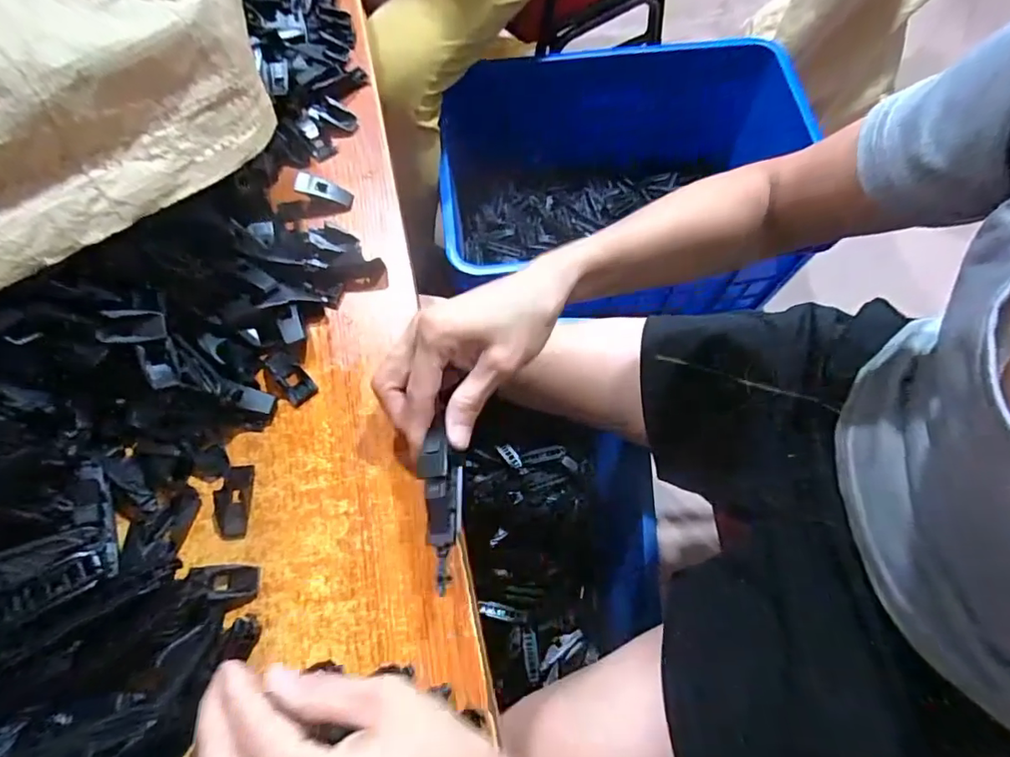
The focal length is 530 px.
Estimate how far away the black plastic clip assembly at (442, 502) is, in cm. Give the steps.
Opposite edges: (440, 410), (440, 594)
Actual size: about 10.1 cm
Size in the image = 594 - 410 = 184 px
Depth = focal length * actual size / size in the image = 530 * 10.1 / 184 = 29.1 cm
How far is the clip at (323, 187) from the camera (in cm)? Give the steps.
Opposite edges: (294, 180), (353, 199)
Actual size: about 4.7 cm
Size in the image = sqrt((353 - 294)^2 + (199 - 180)^2) = 62 px
Depth = focal length * actual size / size in the image = 530 * 4.7 / 62 = 40.2 cm
